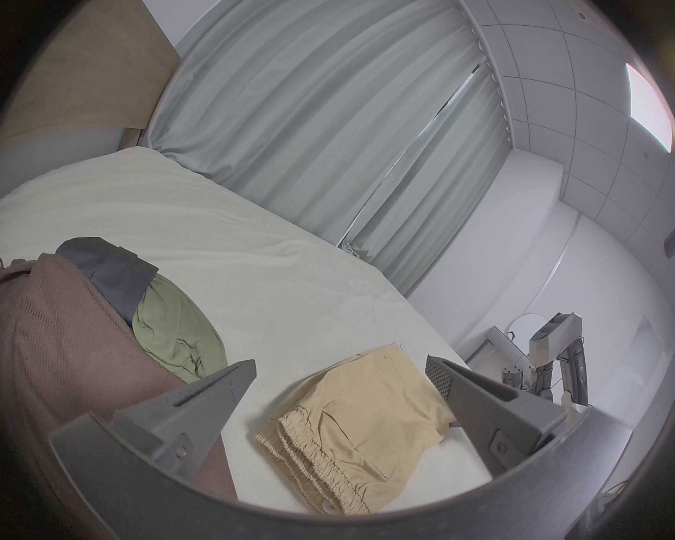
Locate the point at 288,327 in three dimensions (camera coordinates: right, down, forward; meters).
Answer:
(-0.095, 0.111, 0.340)

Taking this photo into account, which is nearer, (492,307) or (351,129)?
(351,129)

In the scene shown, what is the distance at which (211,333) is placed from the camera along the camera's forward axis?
197 mm

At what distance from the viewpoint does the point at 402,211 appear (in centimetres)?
147.1

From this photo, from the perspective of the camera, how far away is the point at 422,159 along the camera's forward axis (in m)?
1.242

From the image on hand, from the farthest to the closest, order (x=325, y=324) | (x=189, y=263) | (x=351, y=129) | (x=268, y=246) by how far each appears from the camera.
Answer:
(x=351, y=129), (x=268, y=246), (x=325, y=324), (x=189, y=263)

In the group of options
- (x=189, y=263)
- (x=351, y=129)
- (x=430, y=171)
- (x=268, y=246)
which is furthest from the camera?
(x=430, y=171)

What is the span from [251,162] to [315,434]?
1159 mm

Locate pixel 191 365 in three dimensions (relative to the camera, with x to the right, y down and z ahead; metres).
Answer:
(-0.158, 0.103, 0.149)

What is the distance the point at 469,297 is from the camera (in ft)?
5.907

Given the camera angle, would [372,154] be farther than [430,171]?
No

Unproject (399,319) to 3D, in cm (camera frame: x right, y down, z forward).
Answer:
(29.8, 23.7, 83.5)

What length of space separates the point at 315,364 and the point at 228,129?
109.6 centimetres

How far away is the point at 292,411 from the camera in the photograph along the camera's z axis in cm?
15.8

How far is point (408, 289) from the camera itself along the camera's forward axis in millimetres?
2184

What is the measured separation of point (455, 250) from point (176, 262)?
2471mm

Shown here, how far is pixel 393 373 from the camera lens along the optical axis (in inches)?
15.24

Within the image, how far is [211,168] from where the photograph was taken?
0.755 metres

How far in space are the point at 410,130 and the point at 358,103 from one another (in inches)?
18.57

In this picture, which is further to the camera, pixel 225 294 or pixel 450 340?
pixel 450 340

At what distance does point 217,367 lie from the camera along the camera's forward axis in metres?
0.173

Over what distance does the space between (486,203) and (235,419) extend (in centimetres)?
278.5

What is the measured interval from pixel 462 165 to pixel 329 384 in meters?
2.119
